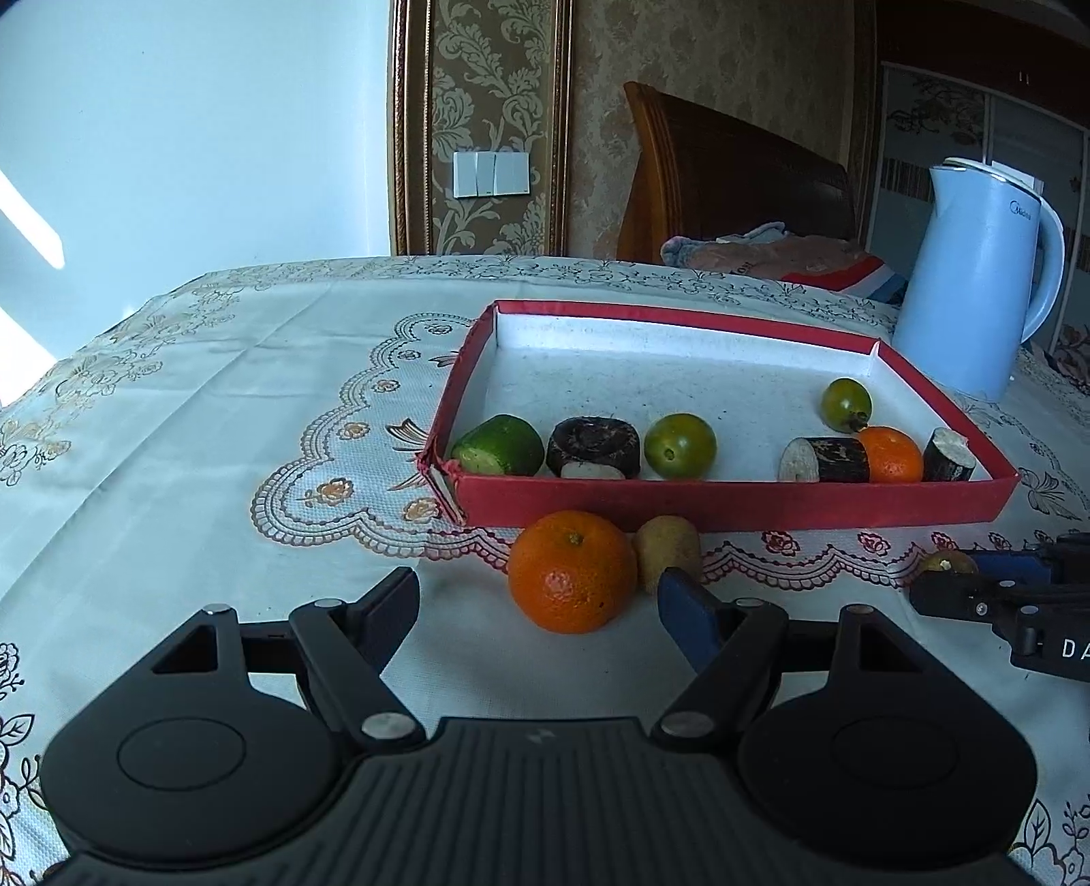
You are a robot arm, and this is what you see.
Find the true width of the orange fruit at x=569, y=564. 0.042 m
I'm wondering how far the shallow red-rimmed white box at x=546, y=364 is from the orange fruit at x=569, y=564. 0.204 m
